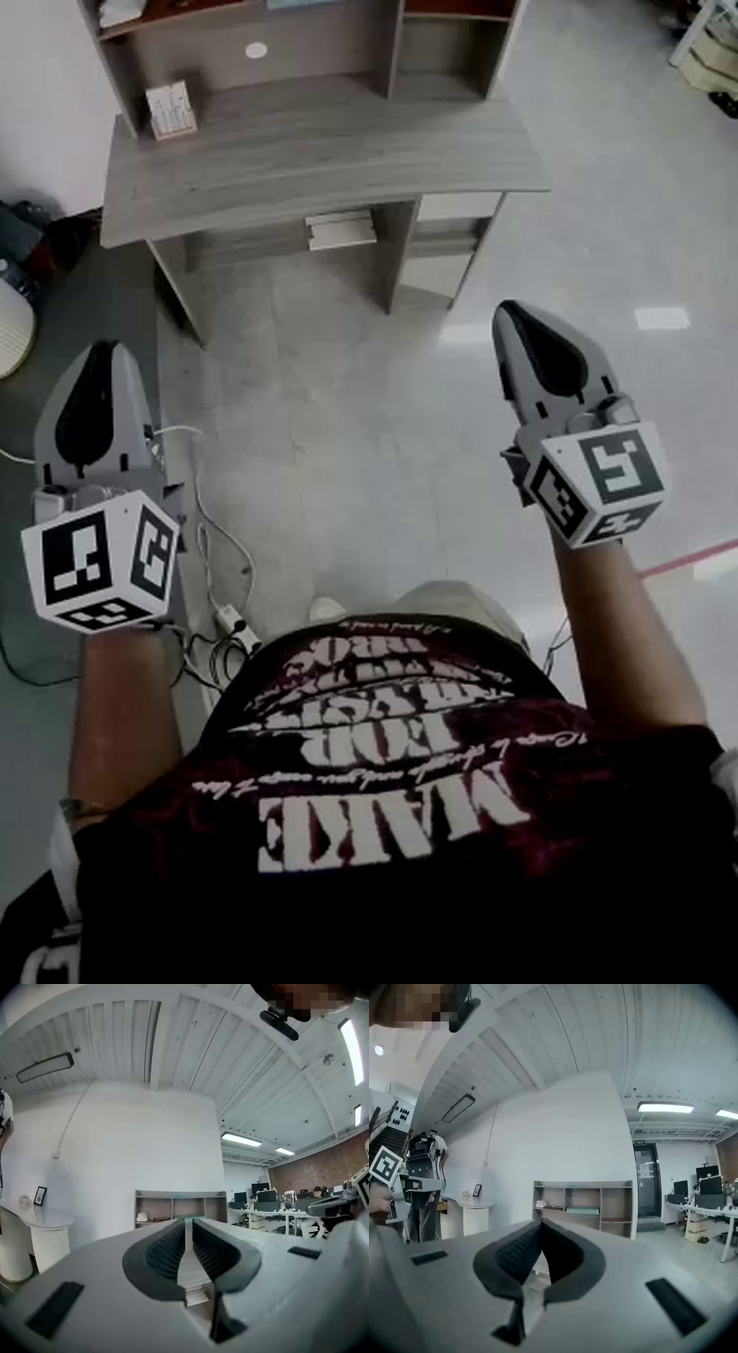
Which one is closer to the lens, the flat greenish book at <583, 1210> or the spot at pixel <558, 1191>, in this image? The flat greenish book at <583, 1210>
What's the distance from my viewpoint to the spot at pixel <525, 1080>? Around 1.38 m
Quick check: how far is the flat greenish book at <583, 1210> from the spot at pixel <525, 1080>? Around 1.92 m
Is the spot at pixel <618, 1102> in front of the spot at pixel <476, 1187>, as seen from the camera? Write 1 for yes and 0 for no. 1
